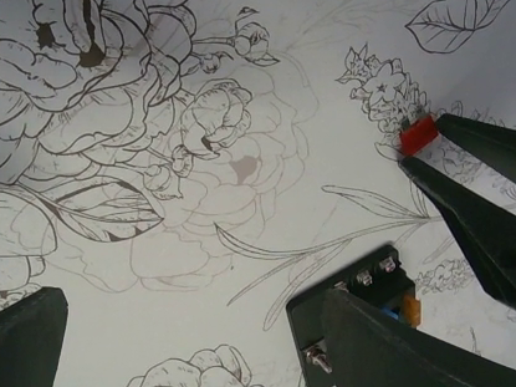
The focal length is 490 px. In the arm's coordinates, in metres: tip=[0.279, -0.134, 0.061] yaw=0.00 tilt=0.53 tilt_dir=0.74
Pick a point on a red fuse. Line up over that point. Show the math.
Red fuse: pixel (423, 132)
Spot straight below the gripper: (125, 218)
Gap right in the picture ≈ 0.148 m
Gap up in the picture ≈ 0.017 m
Picture right, in the arm's axes = (cos(yaw), sin(yaw)) = (cos(0.00), sin(0.00)) = (1.000, 0.000)
Picture up, in the arm's axes = (-sin(yaw), cos(yaw)) = (0.000, 1.000)
Move = gap right × picture right + gap up × picture up = 0.148 × (1.000, 0.000) + 0.017 × (0.000, 1.000) = (0.148, 0.017) m
Target = tip + move = (0.279, -0.134) + (0.148, 0.017) = (0.427, -0.117) m
Distance to move = √(0.148² + 0.017²) = 0.149 m
Lined up before the move (within 0.02 m)? 0.149 ≥ 0.02, so no
